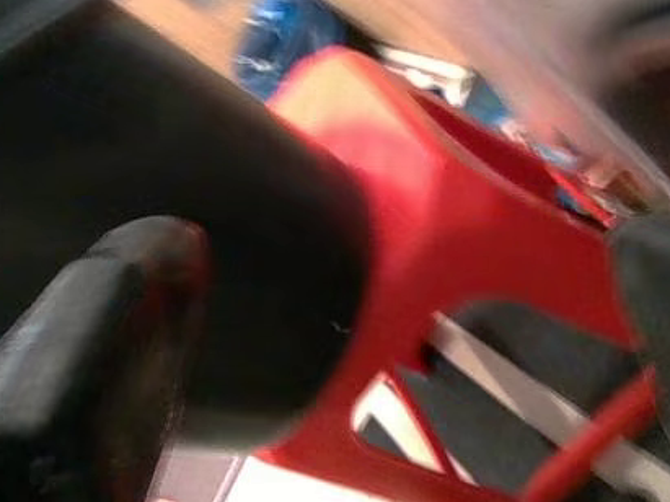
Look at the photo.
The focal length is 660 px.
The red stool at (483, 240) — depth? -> 42.7 cm
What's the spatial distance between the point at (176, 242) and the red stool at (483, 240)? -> 35.8 cm
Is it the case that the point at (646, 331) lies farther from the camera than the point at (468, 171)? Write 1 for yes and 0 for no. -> 0
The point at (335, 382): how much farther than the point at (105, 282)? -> 37.0 cm
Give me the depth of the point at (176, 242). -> 9.0 cm
